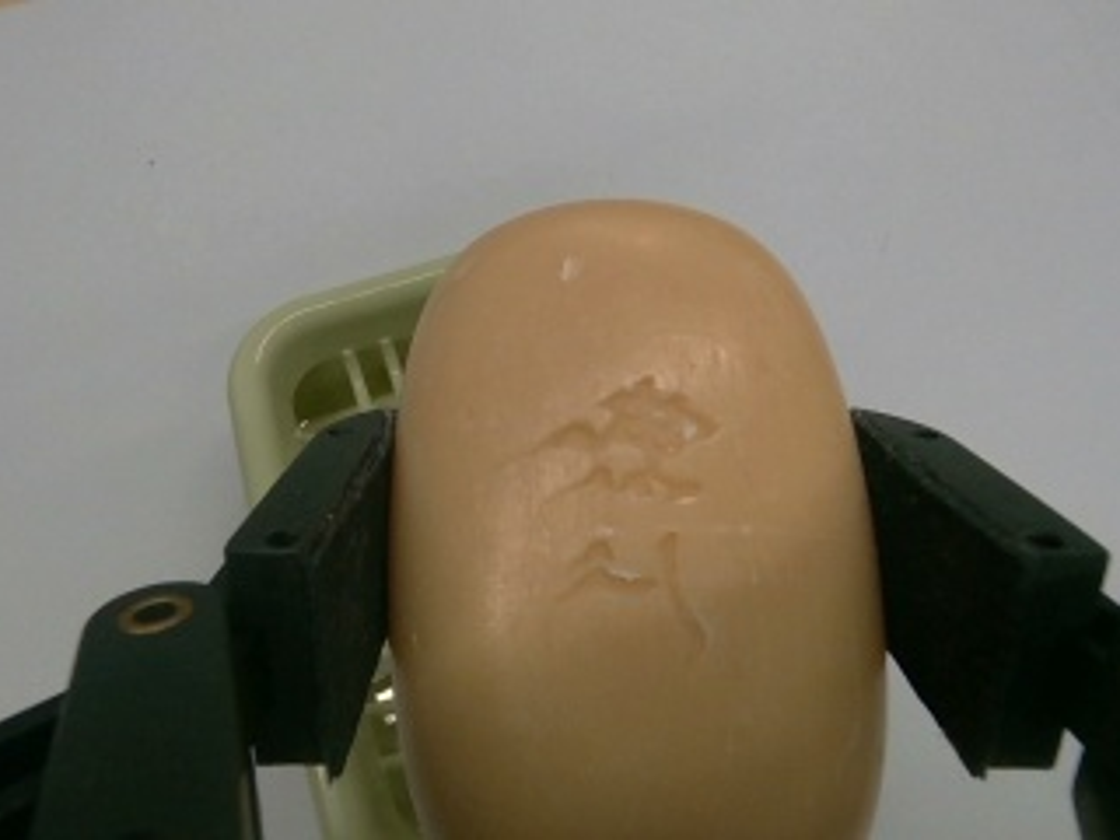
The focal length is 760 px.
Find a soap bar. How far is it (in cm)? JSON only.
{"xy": [638, 621], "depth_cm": 7.0}
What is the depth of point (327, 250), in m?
0.210
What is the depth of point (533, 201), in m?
0.218
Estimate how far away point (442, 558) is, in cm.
7.5
